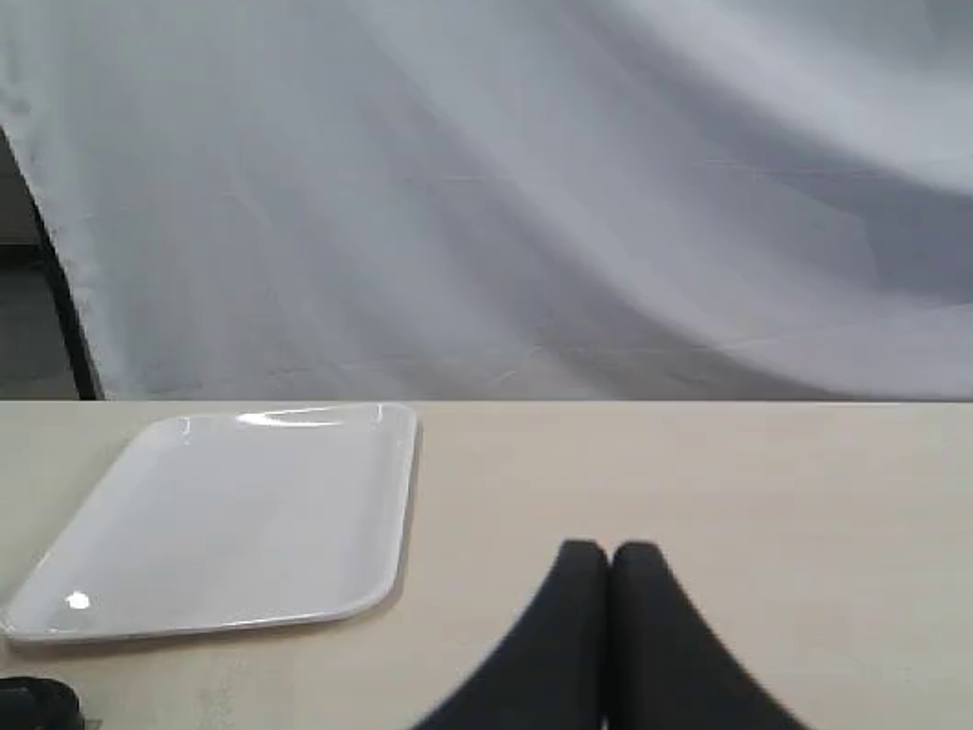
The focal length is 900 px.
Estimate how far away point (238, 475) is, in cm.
62.3
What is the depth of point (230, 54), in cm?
71.2
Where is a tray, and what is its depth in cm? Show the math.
Pixel: (230, 517)
Edge pixels: (57, 535), (409, 508)
Size in pixels = √((409 − 57)² + (535 − 508)²) = 353 px
Actual size ≈ 21.2 cm
Depth = focal length × actual size ÷ size in pixels = 900 × 21.2 ÷ 353 = 54.1 cm
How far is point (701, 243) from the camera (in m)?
0.759
